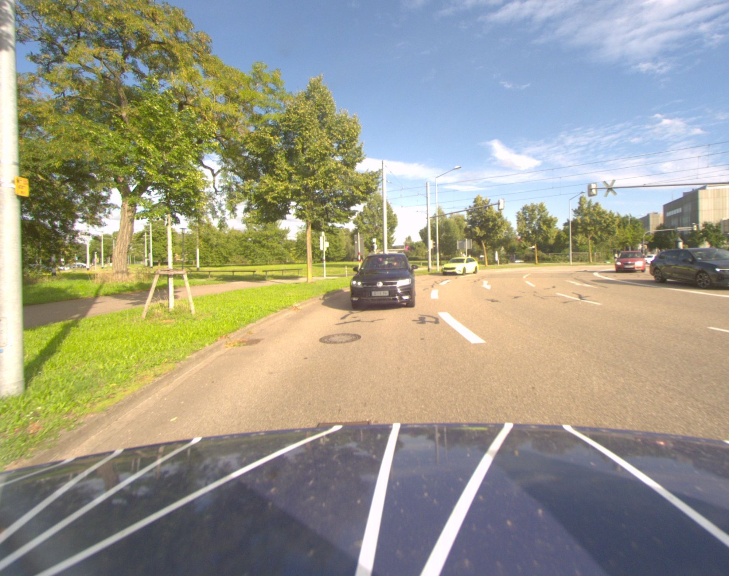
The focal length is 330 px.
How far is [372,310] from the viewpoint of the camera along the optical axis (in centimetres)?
1030

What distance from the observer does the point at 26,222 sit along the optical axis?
64.6 feet

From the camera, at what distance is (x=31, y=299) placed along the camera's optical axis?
13.7 m

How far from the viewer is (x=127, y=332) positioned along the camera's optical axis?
25.4 ft

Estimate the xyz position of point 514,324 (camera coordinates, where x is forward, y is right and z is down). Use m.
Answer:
(7.43, 3.48, 0.83)

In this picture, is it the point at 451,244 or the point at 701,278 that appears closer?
the point at 701,278

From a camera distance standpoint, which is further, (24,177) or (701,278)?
(24,177)

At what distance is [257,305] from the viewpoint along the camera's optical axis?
12002mm

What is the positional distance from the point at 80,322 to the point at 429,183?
89.9 ft

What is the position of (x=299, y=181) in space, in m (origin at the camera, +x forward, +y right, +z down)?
(15.09, -2.87, -4.89)

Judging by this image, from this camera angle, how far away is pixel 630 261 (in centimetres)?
2048

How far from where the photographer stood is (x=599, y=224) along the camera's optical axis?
45.0 m

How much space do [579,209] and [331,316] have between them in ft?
171

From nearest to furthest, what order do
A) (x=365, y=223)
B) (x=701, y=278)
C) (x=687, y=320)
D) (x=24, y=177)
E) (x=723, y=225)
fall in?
1. (x=687, y=320)
2. (x=701, y=278)
3. (x=24, y=177)
4. (x=723, y=225)
5. (x=365, y=223)

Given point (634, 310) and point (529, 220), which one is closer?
point (634, 310)

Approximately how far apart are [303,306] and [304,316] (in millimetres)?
1396

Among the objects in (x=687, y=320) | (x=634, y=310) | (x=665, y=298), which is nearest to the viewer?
(x=687, y=320)

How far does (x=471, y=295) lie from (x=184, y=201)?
10138mm

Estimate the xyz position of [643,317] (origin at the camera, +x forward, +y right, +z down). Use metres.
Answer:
(7.26, 6.58, 0.70)

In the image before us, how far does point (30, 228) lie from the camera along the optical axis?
905 inches

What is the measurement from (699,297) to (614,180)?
15.8m

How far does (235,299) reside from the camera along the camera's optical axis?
13.6 m

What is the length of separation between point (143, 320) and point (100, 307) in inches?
217
